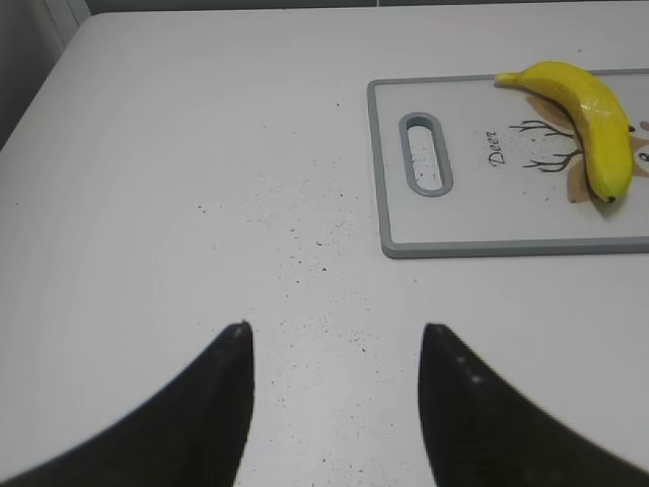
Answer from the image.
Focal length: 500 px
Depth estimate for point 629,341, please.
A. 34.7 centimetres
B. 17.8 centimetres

A.

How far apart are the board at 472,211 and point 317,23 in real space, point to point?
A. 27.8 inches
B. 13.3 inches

B.

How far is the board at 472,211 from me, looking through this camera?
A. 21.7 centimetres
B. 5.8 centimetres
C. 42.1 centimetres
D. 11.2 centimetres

C.

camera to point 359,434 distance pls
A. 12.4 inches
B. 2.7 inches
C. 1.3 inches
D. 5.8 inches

A.

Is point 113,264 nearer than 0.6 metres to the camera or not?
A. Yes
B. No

A.

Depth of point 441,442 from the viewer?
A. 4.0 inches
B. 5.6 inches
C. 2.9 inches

A.

